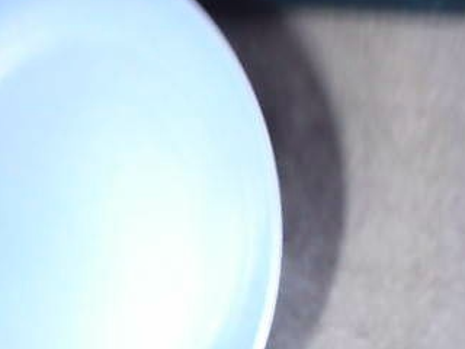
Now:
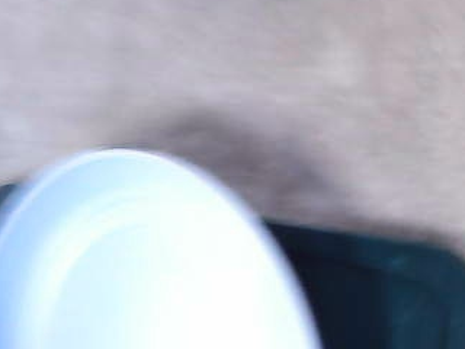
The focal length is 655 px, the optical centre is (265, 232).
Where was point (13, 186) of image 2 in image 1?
out of view
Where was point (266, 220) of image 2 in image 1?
out of view
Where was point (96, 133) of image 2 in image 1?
out of view
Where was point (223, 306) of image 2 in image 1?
out of view
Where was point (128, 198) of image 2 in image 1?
out of view
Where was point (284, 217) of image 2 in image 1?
out of view
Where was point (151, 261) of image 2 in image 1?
out of view
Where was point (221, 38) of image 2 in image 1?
out of view
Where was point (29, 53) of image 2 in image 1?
out of view
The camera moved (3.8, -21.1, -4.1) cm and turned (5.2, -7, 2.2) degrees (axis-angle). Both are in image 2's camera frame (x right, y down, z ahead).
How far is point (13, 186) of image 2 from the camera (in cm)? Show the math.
In image 1: out of view, so can't triangulate
Depth by eye ≈ 33.9 cm
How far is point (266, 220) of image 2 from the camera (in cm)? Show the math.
In image 1: out of view, so can't triangulate
Depth by eye ≈ 25.2 cm
